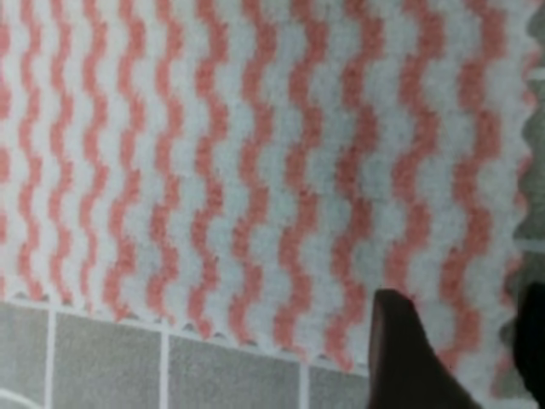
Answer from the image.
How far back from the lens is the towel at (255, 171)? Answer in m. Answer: 0.149
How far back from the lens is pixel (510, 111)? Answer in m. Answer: 0.121
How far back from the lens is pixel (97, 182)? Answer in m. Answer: 0.173
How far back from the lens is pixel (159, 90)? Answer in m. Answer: 0.160
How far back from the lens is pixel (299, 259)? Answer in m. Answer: 0.146
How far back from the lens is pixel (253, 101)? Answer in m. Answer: 0.147
